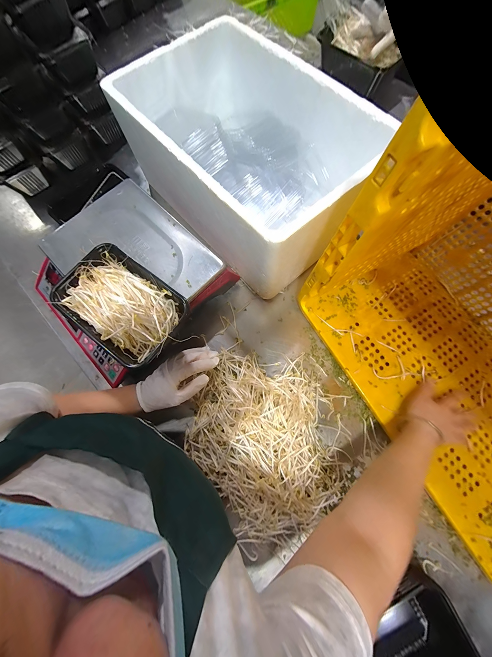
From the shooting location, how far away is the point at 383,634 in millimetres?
325

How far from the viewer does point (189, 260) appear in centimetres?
40.3

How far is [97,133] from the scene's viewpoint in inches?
22.90

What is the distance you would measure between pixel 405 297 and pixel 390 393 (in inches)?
8.33

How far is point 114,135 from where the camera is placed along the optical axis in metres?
0.624

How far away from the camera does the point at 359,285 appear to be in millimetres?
482

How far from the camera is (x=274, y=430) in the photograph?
0.393 m

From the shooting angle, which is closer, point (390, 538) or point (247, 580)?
point (247, 580)

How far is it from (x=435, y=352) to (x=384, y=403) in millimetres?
158

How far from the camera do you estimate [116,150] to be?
2.055 feet

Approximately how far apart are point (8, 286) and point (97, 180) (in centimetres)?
151.0

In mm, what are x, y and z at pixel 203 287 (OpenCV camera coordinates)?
(-75, -74, 393)

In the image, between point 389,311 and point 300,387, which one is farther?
point 389,311

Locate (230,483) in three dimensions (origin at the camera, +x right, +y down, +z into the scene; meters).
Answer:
(-0.027, 0.272, 0.389)

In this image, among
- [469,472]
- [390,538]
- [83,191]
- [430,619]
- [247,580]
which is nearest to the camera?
[247,580]

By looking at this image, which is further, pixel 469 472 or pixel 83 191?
pixel 83 191

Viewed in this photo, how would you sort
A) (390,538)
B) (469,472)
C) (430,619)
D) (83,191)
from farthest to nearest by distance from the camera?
1. (83,191)
2. (469,472)
3. (430,619)
4. (390,538)

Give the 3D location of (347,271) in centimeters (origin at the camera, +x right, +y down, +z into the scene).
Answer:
(16.6, -9.2, 36.0)

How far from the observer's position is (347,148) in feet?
1.370

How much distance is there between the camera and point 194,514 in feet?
0.714

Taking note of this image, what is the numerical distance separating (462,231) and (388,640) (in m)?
0.672

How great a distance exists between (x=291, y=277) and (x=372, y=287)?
0.181 metres

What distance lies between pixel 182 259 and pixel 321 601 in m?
0.462
